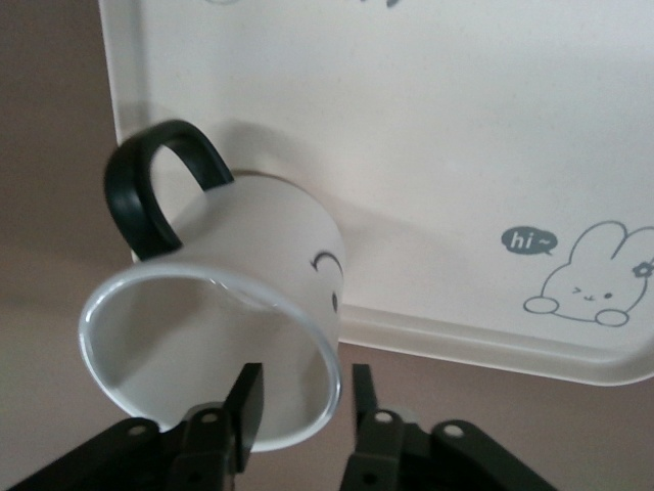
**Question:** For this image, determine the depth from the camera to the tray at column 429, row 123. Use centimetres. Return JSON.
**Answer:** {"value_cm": 17.1}

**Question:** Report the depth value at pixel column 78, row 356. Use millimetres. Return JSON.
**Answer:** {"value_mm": 276}

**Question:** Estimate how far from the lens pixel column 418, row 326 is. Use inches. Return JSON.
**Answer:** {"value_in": 9.1}

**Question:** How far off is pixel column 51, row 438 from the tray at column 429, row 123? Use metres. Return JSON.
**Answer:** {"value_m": 0.390}

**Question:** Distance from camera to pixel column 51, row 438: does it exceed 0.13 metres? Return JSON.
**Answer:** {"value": true}

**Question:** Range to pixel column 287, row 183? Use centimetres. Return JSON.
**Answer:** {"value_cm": 18.9}

